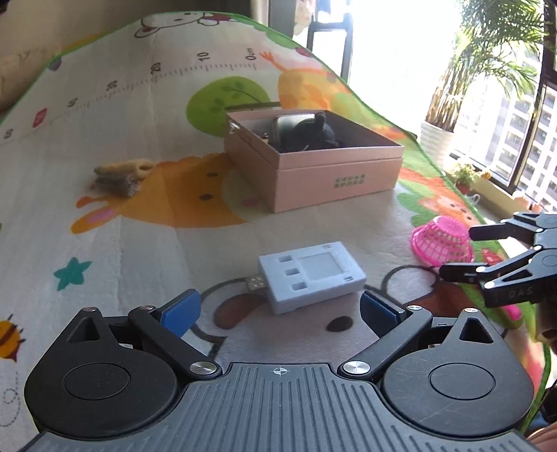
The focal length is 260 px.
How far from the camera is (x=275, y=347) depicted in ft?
0.531

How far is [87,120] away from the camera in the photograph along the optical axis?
1.212 ft

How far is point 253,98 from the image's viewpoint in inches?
17.47

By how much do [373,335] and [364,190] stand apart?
0.202 m

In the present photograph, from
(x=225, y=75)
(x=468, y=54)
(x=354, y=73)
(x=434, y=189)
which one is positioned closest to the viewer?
(x=434, y=189)

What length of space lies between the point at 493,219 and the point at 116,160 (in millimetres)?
2002

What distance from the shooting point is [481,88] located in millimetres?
1232

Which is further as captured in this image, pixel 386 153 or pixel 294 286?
pixel 386 153

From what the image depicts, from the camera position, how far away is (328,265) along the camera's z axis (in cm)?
19.9

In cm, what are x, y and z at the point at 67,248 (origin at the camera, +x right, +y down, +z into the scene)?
(-22.8, 2.1, 21.0)

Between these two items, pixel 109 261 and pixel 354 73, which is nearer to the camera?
pixel 109 261

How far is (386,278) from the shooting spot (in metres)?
0.220

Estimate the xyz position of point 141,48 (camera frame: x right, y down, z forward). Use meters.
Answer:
(-0.310, -0.406, 0.417)

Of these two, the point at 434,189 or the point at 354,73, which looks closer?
the point at 434,189

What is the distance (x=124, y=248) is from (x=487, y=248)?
40.8 centimetres

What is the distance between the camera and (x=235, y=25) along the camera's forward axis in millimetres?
501

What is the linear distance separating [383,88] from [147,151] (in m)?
2.421

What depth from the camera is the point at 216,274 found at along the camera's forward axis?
0.689ft

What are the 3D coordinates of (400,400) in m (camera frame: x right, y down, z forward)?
(0.027, 0.039, 0.045)

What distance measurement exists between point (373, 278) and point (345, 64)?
270.3 centimetres

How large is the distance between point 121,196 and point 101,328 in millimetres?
275

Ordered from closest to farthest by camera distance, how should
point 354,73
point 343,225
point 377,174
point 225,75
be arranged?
1. point 343,225
2. point 377,174
3. point 225,75
4. point 354,73

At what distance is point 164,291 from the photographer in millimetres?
190
